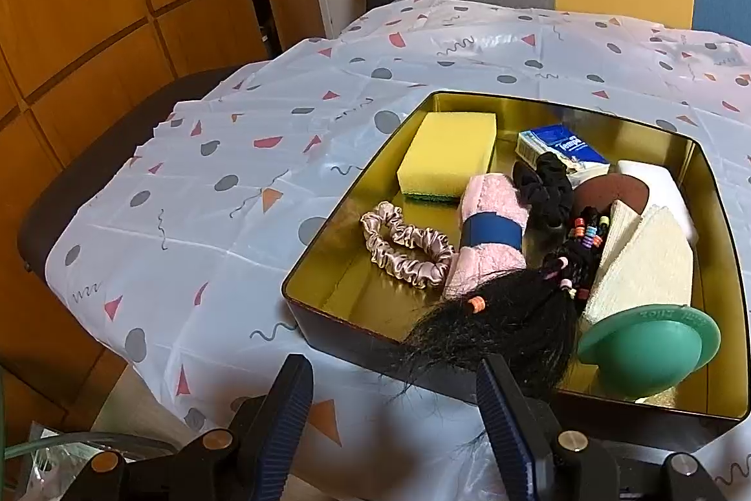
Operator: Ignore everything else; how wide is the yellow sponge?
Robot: Roughly 7.4 cm.
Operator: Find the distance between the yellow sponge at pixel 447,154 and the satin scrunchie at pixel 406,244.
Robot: They're about 9.2 cm apart.
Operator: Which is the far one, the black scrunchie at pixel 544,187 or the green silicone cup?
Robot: Looks like the black scrunchie.
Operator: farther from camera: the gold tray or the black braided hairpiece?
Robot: The gold tray is further.
